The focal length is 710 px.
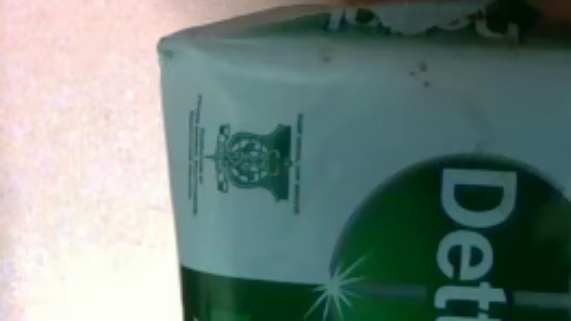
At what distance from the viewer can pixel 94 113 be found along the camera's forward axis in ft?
0.47

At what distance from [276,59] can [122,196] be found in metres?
0.09

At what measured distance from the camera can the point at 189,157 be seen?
0.07 meters

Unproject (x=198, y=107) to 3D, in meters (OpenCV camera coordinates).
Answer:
(-0.008, -0.005, 0.067)

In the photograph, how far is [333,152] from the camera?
0.06 meters

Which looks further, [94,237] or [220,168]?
[94,237]

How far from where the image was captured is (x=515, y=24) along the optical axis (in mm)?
67

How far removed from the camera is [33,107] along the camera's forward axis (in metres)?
0.14

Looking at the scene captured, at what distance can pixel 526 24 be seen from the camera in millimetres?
67

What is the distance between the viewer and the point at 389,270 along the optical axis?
0.213 feet

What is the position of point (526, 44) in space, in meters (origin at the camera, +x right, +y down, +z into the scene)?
(0.022, -0.011, 0.061)

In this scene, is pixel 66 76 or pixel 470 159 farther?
pixel 66 76

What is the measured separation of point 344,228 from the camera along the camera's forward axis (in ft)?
0.21

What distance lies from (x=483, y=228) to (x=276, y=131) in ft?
0.07

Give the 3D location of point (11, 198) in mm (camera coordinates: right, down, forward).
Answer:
(-53, 7, 150)

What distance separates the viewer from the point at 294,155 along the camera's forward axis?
65mm

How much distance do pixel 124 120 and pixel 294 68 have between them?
0.09 m

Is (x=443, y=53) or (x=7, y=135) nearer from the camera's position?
(x=443, y=53)
